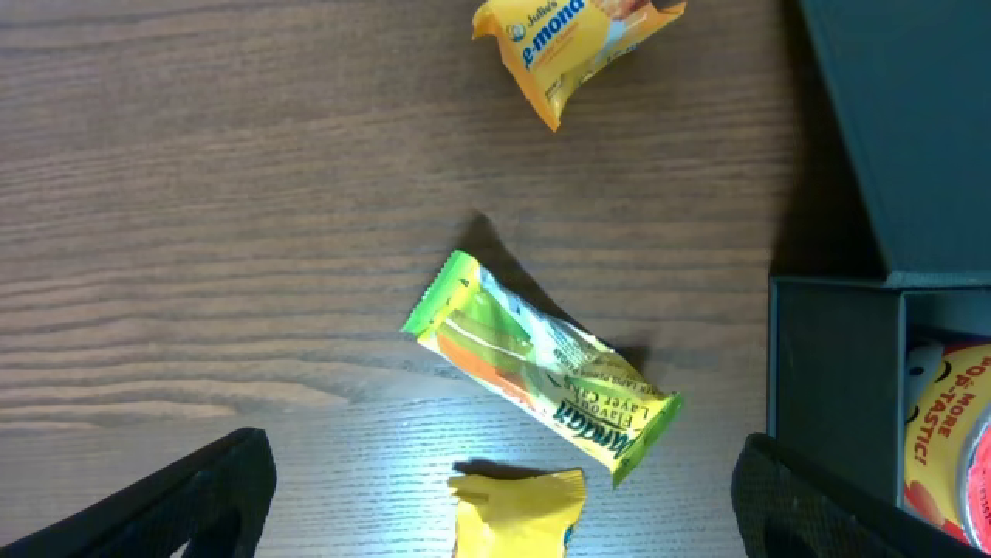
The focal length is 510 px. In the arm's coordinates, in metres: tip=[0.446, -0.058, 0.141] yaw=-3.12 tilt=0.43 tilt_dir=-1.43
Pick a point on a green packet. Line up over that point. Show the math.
Green packet: at (541, 368)
Where the gripper would land: (513, 350)
Gap right in the picture ≈ 0.012 m
Gap up in the picture ≈ -0.008 m
Picture right, in the arm's axes = (cos(yaw), sin(yaw)) = (cos(-3.12), sin(-3.12)) = (-1.000, -0.022)
Picture up, in the arm's axes = (-sin(yaw), cos(yaw)) = (0.022, -1.000)
Move = gap right × picture right + gap up × picture up = 0.012 × (-1.000, -0.022) + (-0.008) × (0.022, -1.000) = (-0.012, 0.008) m
New position = tip + move = (0.446, -0.058) + (-0.012, 0.008) = (0.434, -0.050) m
Distance to move = √((-0.012)² + 0.008²) = 0.014 m
Already lined up (within 0.02 m)? 0.014 < 0.02, so yes
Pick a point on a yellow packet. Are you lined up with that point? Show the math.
Yellow packet: at (521, 507)
Where the gripper would land: (513, 350)
Gap right in the picture ≈ 0.004 m
Gap up in the picture ≈ -0.073 m
Picture right, in the arm's axes = (cos(yaw), sin(yaw)) = (cos(-3.12), sin(-3.12)) = (-1.000, -0.022)
Picture up, in the arm's axes = (-sin(yaw), cos(yaw)) = (0.022, -1.000)
Move = gap right × picture right + gap up × picture up = 0.004 × (-1.000, -0.022) + (-0.073) × (0.022, -1.000) = (-0.006, 0.073) m
New position = tip + move = (0.446, -0.058) + (-0.006, 0.073) = (0.440, 0.015) m
Distance to move = √((-0.006)² + 0.073²) = 0.073 m
Lined up (within 0.02 m)? 0.073 ≥ 0.02, so no
